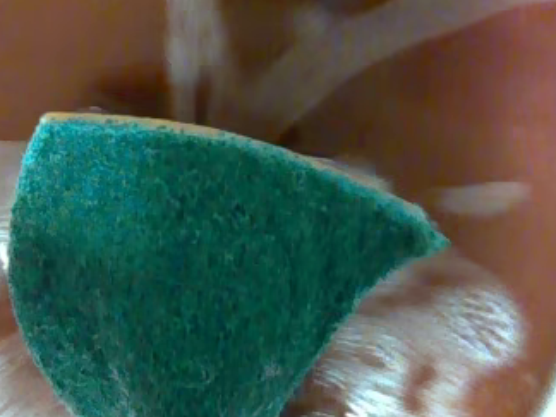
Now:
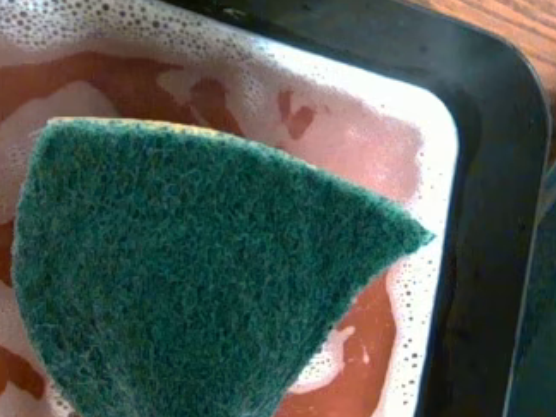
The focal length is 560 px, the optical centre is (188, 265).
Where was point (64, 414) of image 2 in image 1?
hidden
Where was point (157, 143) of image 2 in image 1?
moved
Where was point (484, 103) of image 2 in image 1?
out of view
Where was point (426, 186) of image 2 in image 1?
out of view
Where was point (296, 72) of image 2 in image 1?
out of view
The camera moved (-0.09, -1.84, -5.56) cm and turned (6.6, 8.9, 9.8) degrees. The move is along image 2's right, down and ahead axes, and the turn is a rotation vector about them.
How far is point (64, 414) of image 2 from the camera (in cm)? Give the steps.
Match in image 1: hidden, so can't triangulate
Depth ≈ 15.3 cm
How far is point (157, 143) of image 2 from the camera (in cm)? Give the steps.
Match in image 1: it moved, so can't triangulate
Depth ≈ 9.1 cm
